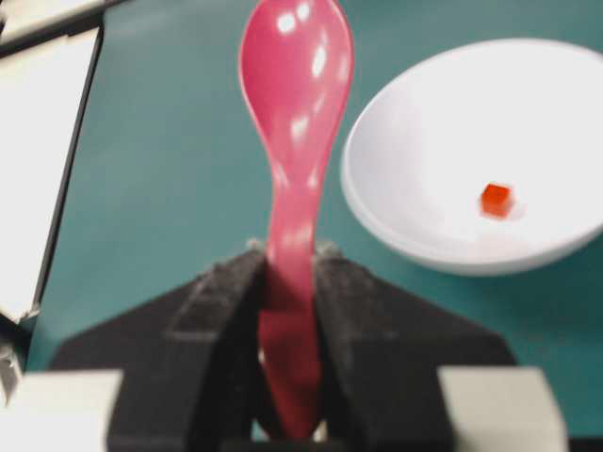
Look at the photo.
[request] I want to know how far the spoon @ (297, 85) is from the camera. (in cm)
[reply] 16.9 centimeters
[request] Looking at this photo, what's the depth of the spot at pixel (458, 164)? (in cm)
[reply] 37.4 centimeters
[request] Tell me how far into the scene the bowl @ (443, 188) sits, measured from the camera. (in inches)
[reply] 14.5 inches
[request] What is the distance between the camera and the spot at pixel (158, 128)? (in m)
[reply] 0.525 meters
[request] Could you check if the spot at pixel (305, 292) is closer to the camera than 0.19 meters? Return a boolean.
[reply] true
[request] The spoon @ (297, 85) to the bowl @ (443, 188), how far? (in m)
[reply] 0.217 meters
